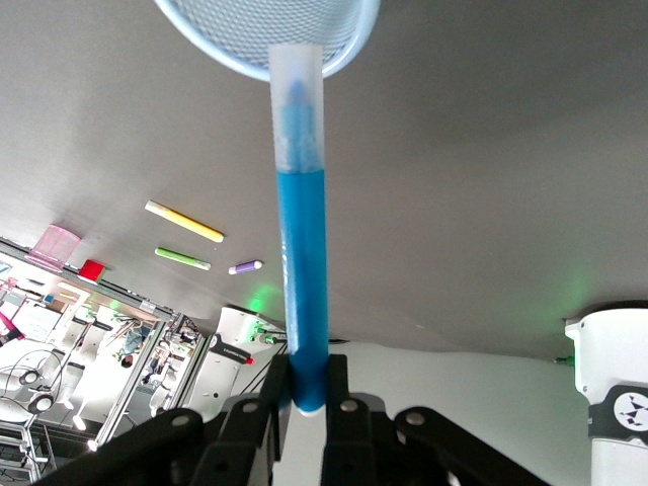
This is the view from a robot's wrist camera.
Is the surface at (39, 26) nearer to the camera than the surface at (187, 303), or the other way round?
The surface at (39, 26)
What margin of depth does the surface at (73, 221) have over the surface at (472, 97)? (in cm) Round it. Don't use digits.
Sixty-five centimetres
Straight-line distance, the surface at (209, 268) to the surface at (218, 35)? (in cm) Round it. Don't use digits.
Seventy-six centimetres
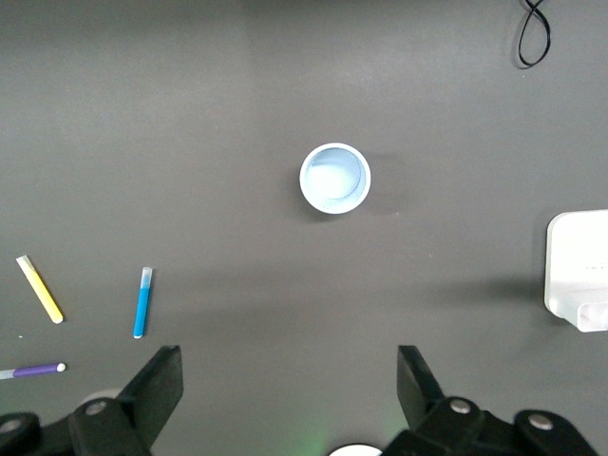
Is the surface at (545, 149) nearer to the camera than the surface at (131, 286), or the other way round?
The surface at (545, 149)
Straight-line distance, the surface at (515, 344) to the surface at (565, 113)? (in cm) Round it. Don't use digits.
Thirty-seven centimetres
